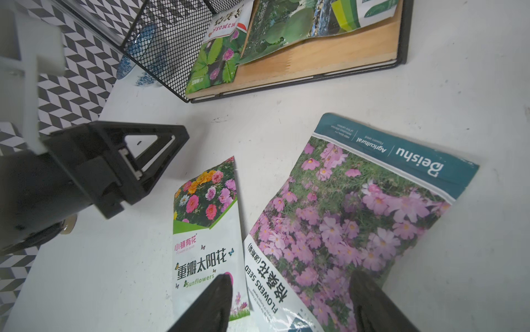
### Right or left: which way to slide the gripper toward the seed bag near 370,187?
right

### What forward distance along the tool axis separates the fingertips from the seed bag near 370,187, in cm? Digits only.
5.3

